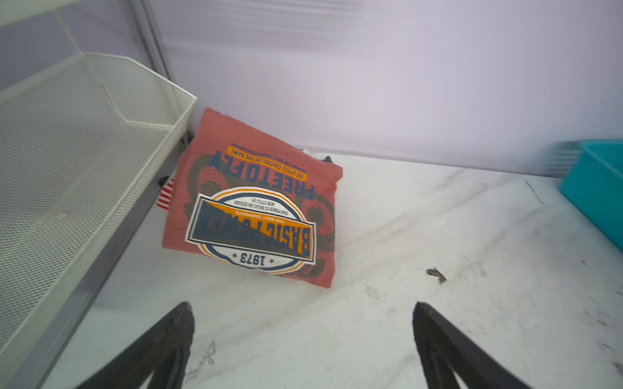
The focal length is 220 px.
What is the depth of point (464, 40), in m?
0.376
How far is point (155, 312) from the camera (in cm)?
30.1
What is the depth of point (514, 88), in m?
0.426
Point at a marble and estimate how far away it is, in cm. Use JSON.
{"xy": [531, 293], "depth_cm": 35.4}
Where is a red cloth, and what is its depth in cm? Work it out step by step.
Position in the image: (232, 157)
Endpoints: (175, 175), (333, 214)
Apparent size = √((333 - 175)² + (214 - 175)²) = 163 px
Real size ≈ 23.4 cm
Distance from the camera = focal length × real size / apparent size = 220 × 23.4 / 163 = 31.6 cm
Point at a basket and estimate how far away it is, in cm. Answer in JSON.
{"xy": [109, 120], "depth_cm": 31.5}
